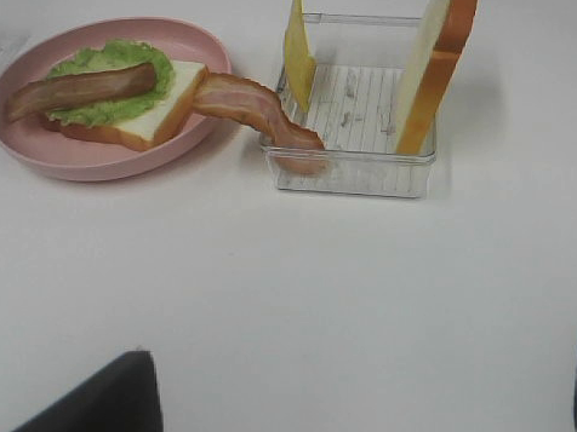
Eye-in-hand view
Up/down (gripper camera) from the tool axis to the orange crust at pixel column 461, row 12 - Up
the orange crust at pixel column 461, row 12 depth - 404 millimeters
